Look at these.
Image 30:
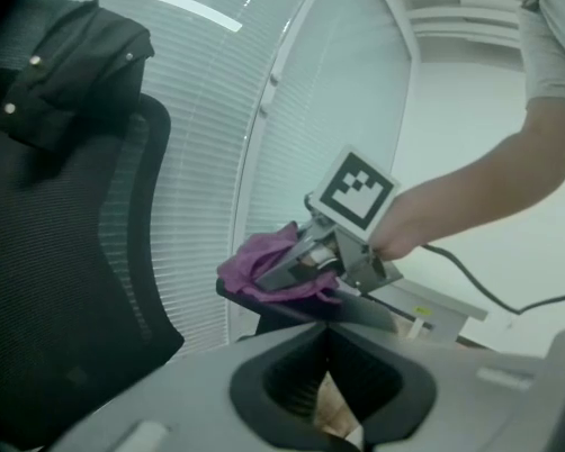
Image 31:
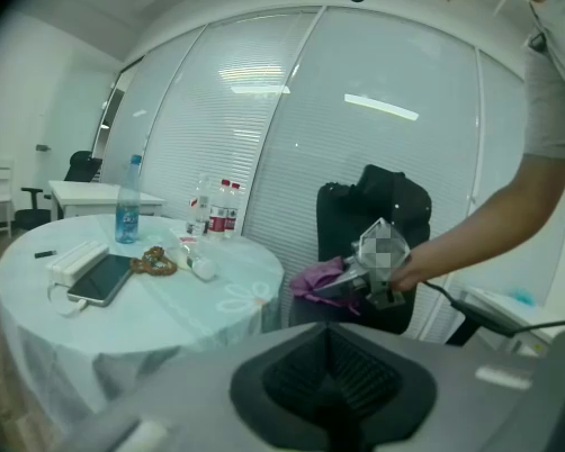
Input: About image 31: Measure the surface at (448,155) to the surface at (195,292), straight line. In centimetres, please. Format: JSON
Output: {"answer_cm": 112.8}
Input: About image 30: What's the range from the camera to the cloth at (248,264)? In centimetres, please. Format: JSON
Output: {"answer_cm": 18.7}
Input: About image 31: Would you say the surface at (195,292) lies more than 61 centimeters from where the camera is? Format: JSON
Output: {"answer": false}
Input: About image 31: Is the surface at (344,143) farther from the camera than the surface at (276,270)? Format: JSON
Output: {"answer": true}
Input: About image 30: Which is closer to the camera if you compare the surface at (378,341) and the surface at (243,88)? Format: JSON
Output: {"answer": "surface at (378,341)"}
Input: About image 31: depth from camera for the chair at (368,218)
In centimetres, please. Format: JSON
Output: {"answer_cm": 56.0}
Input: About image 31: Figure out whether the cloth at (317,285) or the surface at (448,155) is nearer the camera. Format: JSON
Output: {"answer": "cloth at (317,285)"}
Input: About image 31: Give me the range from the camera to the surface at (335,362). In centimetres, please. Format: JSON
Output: {"answer_cm": 8.1}
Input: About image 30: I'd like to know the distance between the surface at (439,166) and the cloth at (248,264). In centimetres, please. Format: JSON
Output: {"answer_cm": 145.3}
